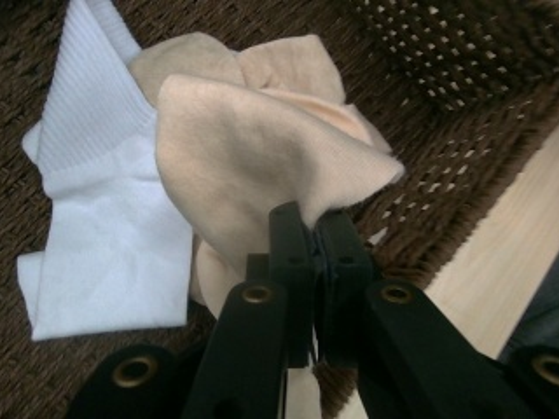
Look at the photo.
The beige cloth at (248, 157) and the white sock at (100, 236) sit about 0.133 metres from each other.
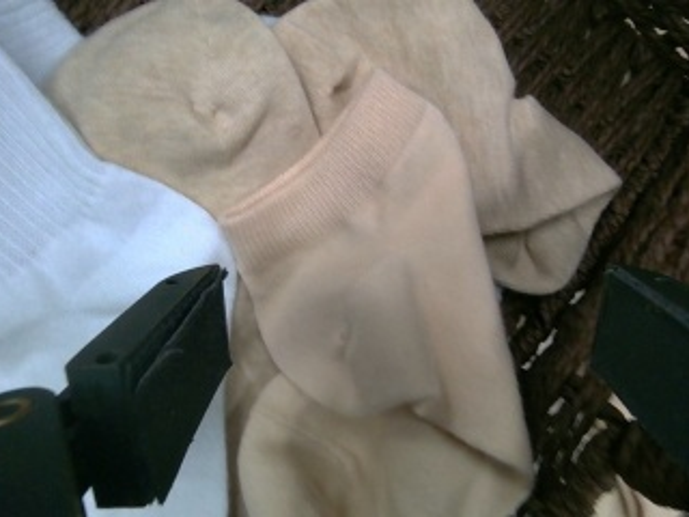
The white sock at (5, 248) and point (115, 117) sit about 0.044 metres from each other.
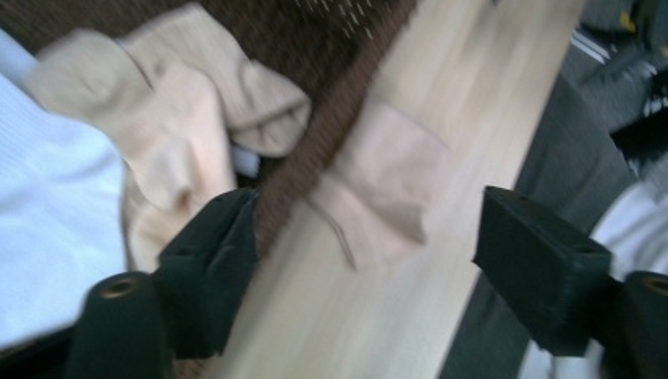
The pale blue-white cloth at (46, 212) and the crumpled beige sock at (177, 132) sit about 0.093 metres from each other.
